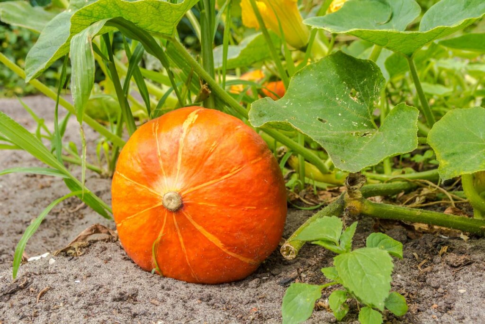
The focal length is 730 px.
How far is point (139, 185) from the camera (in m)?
0.823
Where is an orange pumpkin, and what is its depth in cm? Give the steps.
Location: (199, 197)
Edges: (138, 130), (258, 264)
Apparent size = sqrt((258 - 138)^2 + (264 - 130)^2) = 180 px
Real size ≈ 20.1 cm
Depth = focal length * real size / apparent size = 730 * 20.1 / 180 = 81.5 cm
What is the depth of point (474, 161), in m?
0.714
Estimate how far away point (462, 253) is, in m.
0.813
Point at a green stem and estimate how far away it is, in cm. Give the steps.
Location: (243, 110)
Edges: (170, 39), (327, 172)
Apparent size = sqrt((327 - 170)^2 + (172 - 39)^2) = 206 px
Real size ≈ 24.6 cm
Depth = focal length * real size / apparent size = 730 * 24.6 / 206 = 87.2 cm
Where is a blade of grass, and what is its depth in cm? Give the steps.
Location: (33, 230)
Edges: (12, 274), (74, 191)
Apparent size = sqrt((74 - 12)^2 + (274 - 191)^2) = 104 px
Real size ≈ 11.6 cm
Depth = focal length * real size / apparent size = 730 * 11.6 / 104 = 81.4 cm
